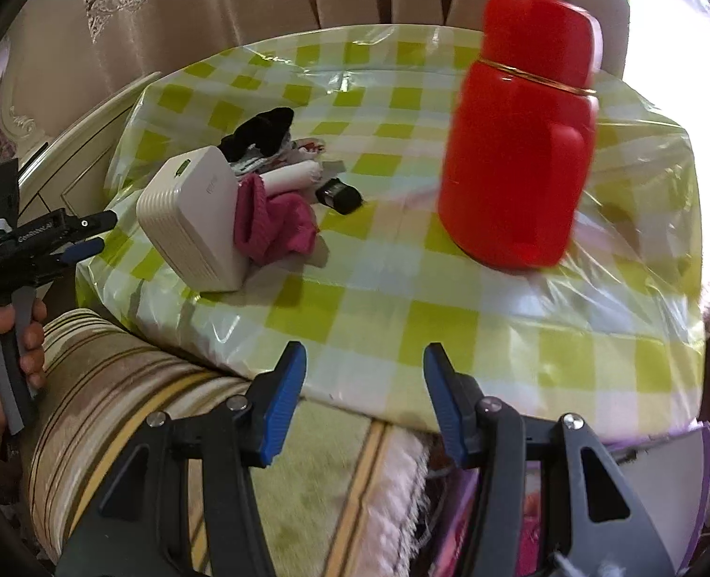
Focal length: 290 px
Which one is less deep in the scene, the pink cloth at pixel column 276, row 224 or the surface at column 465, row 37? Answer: pink cloth at pixel column 276, row 224
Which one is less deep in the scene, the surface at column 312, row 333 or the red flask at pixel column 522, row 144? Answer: red flask at pixel column 522, row 144
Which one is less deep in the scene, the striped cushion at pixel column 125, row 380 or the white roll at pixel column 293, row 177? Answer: striped cushion
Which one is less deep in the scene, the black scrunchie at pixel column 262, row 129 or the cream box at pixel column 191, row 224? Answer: cream box
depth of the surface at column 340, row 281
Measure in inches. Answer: 9.9
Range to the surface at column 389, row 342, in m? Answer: 0.216
